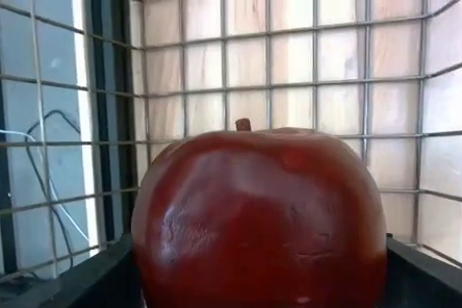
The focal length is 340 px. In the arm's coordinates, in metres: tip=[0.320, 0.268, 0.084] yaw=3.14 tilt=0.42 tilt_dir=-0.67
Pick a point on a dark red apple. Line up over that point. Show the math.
Dark red apple: at (261, 250)
Going straight down, the gripper lands at: (257, 249)
Gap right in the image ≈ 0.009 m
Gap up in the image ≈ 0.009 m
Image right, in the arm's axes = (cos(yaw), sin(yaw)) = (cos(3.14), sin(3.14)) = (-1.000, 0.002)
Image up, in the arm's axes = (-sin(yaw), cos(yaw)) = (-0.002, -1.000)
Move = gap right × image right + gap up × image up = 0.009 × (-1.000, 0.002) + 0.009 × (-0.002, -1.000) = (-0.009, -0.009) m
Target = tip + move = (0.320, 0.268) + (-0.009, -0.009) = (0.311, 0.259) m
Length of the move = √((-0.009)² + (-0.009)²) = 0.013 m
Lined up already (within 0.02 m)? 0.013 < 0.02, so yes
